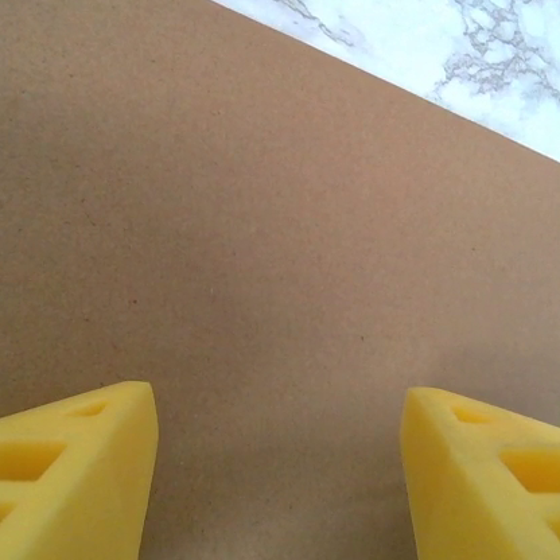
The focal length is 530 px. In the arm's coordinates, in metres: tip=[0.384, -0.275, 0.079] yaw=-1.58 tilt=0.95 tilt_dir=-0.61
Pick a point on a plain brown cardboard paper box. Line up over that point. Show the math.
Plain brown cardboard paper box: at (113, 182)
Going straight down, the gripper lands at: (195, 401)
Gap right in the picture ≈ -0.022 m
Gap up in the picture ≈ 0.048 m
Picture right, in the arm's axes = (cos(yaw), sin(yaw)) = (cos(-1.58), sin(-1.58)) = (-0.009, -1.000)
Picture up, in the arm's axes = (-sin(yaw), cos(yaw)) = (1.000, -0.009)
Move = gap right * picture right + gap up * picture up = -0.022 * (-0.009, -1.000) + 0.048 * (1.000, -0.009) = (0.048, 0.022) m
Goal = tip + move = (0.384, -0.275) + (0.048, 0.022) = (0.432, -0.253) m
Distance to move = sqrt(0.048^2 + 0.022^2) = 0.053 m
Already lined up (within 0.02 m)? 0.053 >= 0.02, so no
